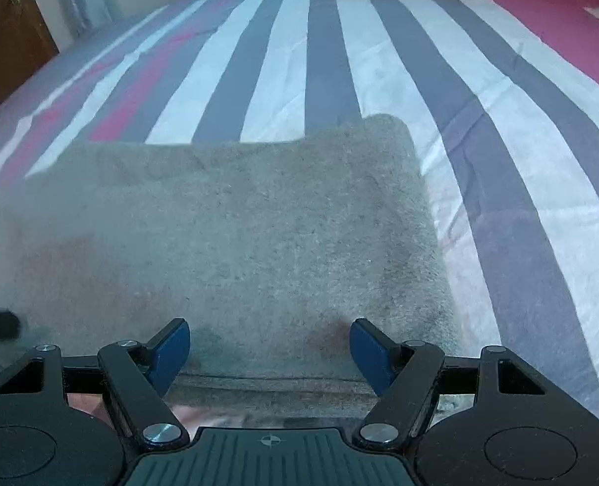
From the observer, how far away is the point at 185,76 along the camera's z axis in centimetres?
40.6

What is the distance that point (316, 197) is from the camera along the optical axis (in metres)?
0.19

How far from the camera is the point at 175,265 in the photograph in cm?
18.1

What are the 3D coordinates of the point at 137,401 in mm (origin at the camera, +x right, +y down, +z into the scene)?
(-32, 32, 65)

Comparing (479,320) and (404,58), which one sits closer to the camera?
(479,320)

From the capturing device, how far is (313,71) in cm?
33.5

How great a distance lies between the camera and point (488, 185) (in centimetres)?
19.8

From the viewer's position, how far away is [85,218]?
0.722ft

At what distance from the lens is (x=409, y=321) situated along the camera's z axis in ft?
0.46

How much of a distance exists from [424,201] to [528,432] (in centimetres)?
14.4

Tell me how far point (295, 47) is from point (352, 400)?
0.39 m

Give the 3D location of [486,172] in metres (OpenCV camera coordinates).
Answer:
(0.117, -0.043, 0.206)

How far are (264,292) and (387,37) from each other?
34.9 cm

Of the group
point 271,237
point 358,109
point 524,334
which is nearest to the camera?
point 524,334

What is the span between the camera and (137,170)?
242 mm

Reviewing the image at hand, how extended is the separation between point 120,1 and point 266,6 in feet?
4.62

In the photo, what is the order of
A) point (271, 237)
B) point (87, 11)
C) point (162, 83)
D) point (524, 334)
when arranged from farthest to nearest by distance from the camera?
1. point (87, 11)
2. point (162, 83)
3. point (271, 237)
4. point (524, 334)

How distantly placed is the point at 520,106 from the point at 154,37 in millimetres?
696

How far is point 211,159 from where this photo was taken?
224 millimetres

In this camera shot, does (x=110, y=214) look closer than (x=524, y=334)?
No

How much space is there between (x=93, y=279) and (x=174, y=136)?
0.16m

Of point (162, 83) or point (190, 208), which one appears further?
point (162, 83)

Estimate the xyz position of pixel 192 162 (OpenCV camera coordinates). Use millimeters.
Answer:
(-69, -52, 229)
